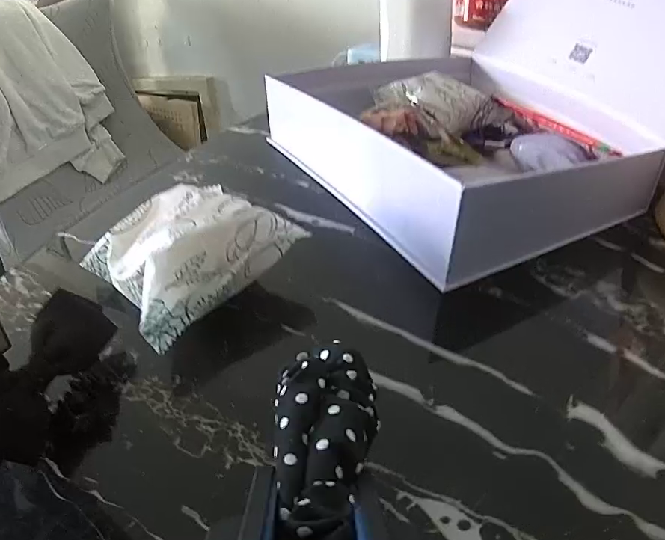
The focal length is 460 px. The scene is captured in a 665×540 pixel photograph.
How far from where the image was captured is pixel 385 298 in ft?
0.736

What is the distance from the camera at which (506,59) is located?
1.292ft

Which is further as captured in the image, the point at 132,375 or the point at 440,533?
the point at 132,375

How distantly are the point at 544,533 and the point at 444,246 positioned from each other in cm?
13.4

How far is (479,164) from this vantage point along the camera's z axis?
309 millimetres

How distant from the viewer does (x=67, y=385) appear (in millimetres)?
184

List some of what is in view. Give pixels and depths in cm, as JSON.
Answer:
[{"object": "polka-dot cloth", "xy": [324, 419], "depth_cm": 11.3}, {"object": "open white box", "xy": [462, 217], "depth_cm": 20.2}, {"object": "black marble worktop", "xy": [537, 442], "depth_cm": 15.9}]

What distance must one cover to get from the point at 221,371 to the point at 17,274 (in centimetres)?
18.1

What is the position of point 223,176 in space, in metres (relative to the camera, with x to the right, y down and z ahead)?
(-0.080, -0.072, 0.334)

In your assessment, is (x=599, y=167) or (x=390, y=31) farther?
(x=390, y=31)

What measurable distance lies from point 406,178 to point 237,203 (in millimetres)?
83

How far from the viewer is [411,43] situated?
0.436m

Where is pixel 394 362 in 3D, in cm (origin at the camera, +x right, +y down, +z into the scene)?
(2.7, 3.9, 19.3)

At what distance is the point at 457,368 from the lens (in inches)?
7.45

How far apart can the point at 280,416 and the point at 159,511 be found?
6.8 cm

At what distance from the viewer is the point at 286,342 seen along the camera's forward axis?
0.202 meters

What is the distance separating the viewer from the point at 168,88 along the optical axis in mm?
994

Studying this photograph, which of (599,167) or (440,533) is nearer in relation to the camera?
(440,533)
